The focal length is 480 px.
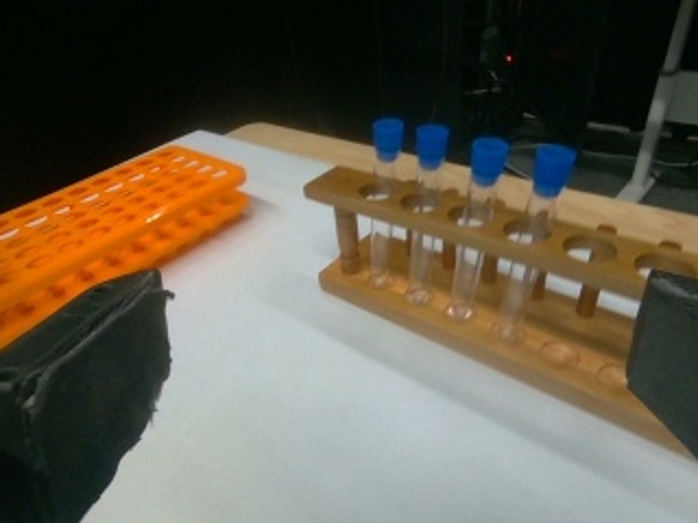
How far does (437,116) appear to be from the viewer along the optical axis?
62.78 inches

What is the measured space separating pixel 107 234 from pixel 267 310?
5.22 inches

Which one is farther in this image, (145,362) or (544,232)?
(544,232)

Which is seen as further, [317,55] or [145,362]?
[317,55]

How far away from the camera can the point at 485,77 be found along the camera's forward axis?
1.805 metres

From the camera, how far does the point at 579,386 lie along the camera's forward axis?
240mm

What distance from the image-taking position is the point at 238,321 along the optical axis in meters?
0.329

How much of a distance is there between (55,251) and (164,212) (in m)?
0.080

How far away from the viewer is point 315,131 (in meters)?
1.662

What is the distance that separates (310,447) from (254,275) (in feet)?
0.531

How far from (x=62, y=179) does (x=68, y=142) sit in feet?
0.281

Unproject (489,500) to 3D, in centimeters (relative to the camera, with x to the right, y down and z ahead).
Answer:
(6.3, 10.7, 21.2)

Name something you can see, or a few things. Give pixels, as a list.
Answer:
- wooden rack [542, 295]

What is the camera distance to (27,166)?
100.1 centimetres

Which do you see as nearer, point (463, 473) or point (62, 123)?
point (463, 473)

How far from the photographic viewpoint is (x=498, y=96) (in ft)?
6.091

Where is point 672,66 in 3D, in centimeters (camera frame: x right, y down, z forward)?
(91.7, -55.3, 133.2)

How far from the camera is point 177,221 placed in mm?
412
